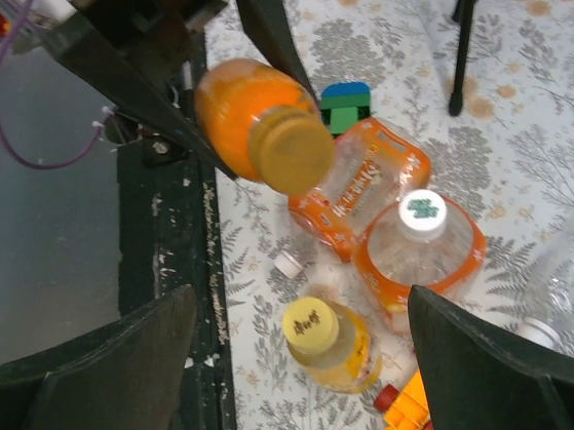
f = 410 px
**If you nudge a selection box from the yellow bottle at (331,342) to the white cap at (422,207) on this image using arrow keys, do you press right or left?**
Right.

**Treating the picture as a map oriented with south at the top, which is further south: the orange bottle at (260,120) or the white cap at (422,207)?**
The orange bottle.

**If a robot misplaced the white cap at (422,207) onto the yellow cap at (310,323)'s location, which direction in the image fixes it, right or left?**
Right.

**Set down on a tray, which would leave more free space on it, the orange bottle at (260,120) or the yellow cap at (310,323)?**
The yellow cap.

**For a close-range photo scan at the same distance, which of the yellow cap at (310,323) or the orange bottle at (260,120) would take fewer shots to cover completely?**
The yellow cap.

